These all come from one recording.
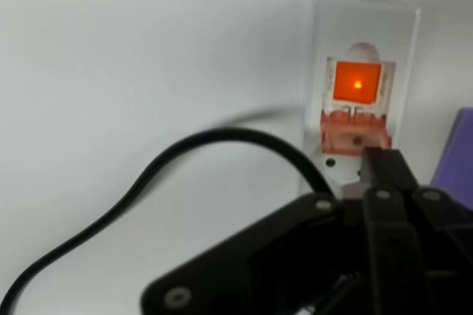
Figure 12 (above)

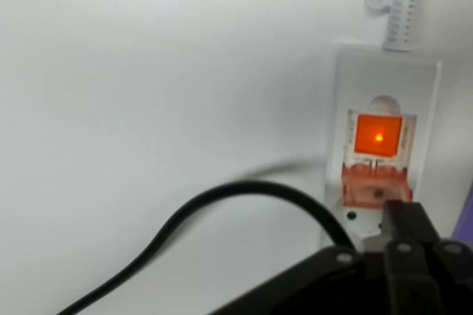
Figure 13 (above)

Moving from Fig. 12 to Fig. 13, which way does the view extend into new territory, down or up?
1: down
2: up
2
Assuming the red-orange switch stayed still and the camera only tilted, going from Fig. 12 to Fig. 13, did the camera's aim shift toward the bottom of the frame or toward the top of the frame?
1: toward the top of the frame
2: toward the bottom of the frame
1
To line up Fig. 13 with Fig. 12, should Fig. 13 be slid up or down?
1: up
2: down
1
